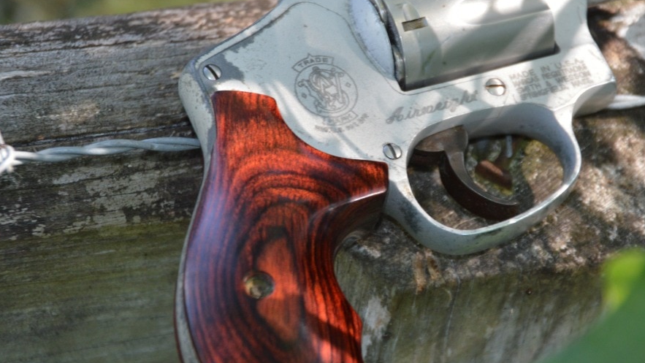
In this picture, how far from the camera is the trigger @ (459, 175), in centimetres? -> 33.5 centimetres from the camera.
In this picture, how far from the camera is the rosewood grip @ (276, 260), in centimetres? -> 29.7 centimetres from the camera.
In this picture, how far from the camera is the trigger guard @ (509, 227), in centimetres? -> 32.5 centimetres from the camera.
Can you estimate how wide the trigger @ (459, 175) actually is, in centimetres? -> Best guess: 0.8 centimetres.
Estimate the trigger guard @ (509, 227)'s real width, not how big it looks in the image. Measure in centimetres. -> The trigger guard @ (509, 227): about 3.0 centimetres.
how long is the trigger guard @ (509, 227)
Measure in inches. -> Somewhere around 2.0 inches.
